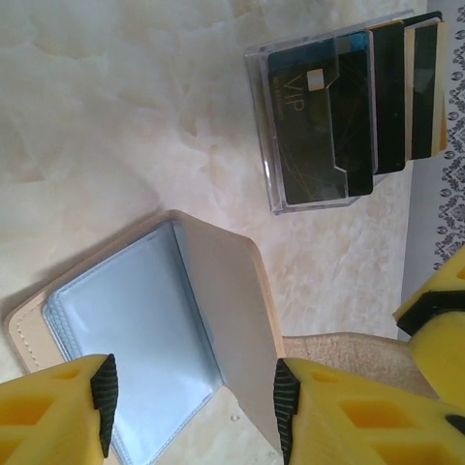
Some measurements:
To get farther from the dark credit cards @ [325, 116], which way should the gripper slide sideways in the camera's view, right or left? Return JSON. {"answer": "left"}
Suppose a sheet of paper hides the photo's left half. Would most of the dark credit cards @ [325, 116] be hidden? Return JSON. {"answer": "no"}
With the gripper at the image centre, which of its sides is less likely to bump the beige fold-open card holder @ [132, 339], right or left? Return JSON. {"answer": "right"}
